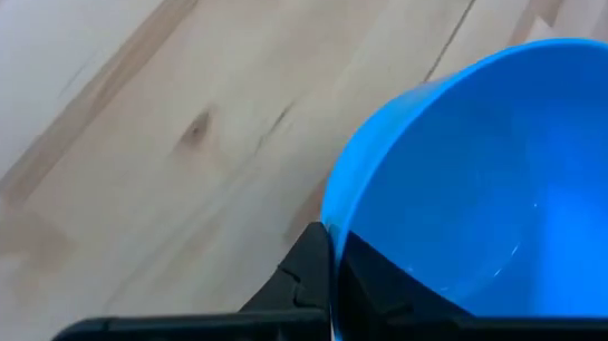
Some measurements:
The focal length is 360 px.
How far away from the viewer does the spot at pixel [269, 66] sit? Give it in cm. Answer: About 17.9 centimetres.
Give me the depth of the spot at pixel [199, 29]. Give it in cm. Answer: 17.0 centimetres.
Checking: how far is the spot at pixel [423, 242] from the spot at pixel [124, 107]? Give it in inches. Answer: Somewhere around 5.4 inches.
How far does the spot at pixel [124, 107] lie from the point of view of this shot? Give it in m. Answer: Estimated at 0.155 metres.
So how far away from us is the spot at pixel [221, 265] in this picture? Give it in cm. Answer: Estimated at 16.1 centimetres.
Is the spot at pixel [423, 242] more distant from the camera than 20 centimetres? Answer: No.
